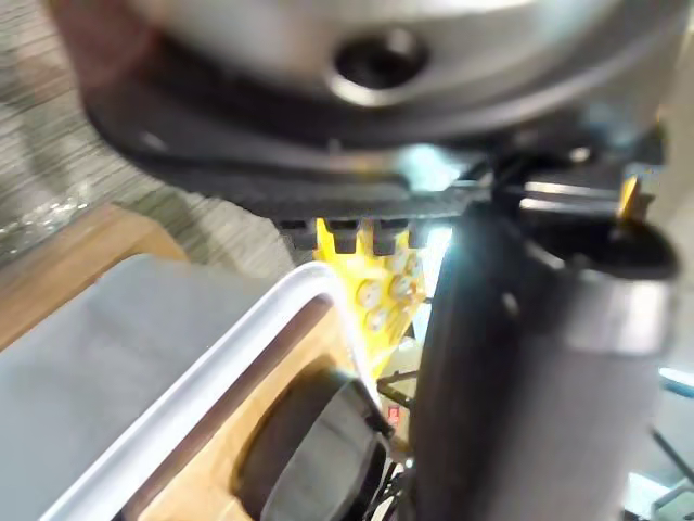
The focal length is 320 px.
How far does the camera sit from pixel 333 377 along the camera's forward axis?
1.109 feet

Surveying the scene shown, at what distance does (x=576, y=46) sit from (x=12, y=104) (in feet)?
2.36

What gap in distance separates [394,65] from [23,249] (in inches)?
28.01

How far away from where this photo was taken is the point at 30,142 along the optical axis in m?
0.49

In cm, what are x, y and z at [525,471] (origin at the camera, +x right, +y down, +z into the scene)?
(2.4, 2.9, 4.8)

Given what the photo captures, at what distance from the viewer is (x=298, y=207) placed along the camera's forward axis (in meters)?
0.06

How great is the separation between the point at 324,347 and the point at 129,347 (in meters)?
0.17

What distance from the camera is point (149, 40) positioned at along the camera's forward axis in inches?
1.44

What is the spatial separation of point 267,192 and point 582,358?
0.05 m

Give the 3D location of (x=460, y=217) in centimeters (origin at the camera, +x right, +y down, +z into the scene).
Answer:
(1.8, -1.1, 5.8)

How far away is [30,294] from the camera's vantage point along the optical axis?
422 mm

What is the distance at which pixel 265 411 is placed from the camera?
0.987 feet

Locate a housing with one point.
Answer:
(310, 450)

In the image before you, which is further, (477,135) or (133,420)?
(133,420)

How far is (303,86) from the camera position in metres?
0.04

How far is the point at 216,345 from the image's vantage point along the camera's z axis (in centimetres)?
24.8

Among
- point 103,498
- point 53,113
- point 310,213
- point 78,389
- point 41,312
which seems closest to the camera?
point 310,213
